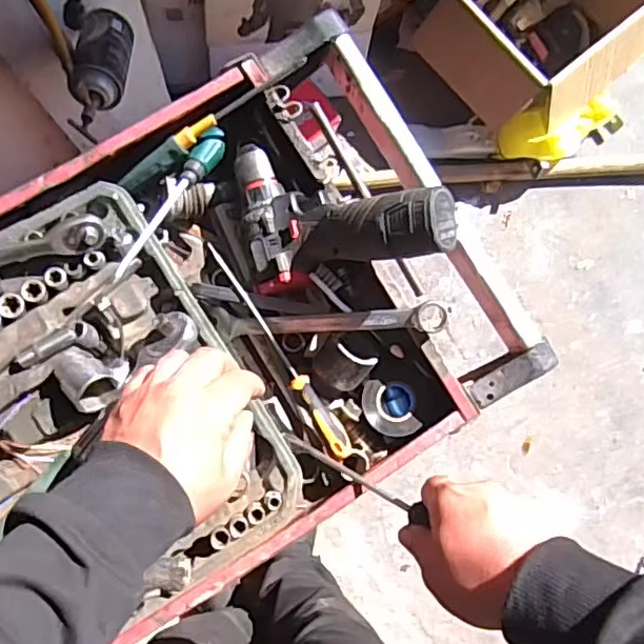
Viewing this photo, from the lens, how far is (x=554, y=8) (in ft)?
4.251

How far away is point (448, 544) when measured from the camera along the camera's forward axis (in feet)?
1.314

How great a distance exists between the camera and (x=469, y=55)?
124.6 centimetres

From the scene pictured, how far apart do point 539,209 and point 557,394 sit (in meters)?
0.422

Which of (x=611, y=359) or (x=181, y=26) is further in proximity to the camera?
(x=611, y=359)

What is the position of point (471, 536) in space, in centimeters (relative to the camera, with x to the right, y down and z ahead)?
(9.7, 13.8, 39.6)

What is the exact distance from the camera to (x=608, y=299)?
1.409 m

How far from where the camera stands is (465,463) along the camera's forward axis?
1.366 m

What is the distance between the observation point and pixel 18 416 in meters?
0.539

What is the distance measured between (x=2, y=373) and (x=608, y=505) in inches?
51.31

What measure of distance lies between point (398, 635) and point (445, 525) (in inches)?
40.05

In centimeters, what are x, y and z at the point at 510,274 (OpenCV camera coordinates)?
(42.9, -10.9, 139.6)

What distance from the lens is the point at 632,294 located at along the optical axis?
142.1 cm

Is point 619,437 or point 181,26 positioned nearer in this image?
point 181,26

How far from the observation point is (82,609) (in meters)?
0.327

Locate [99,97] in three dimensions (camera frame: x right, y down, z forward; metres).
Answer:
(-0.263, -0.265, 0.725)

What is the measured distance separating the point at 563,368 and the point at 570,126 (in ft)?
1.739

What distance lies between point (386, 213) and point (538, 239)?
103.8 cm

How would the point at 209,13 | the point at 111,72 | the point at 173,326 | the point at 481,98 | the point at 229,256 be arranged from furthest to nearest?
the point at 481,98, the point at 209,13, the point at 111,72, the point at 229,256, the point at 173,326

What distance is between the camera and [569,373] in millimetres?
1404

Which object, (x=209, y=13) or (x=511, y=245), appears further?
(x=511, y=245)

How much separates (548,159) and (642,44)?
0.918 feet

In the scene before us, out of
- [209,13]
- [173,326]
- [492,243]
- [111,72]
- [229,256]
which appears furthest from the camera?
[492,243]
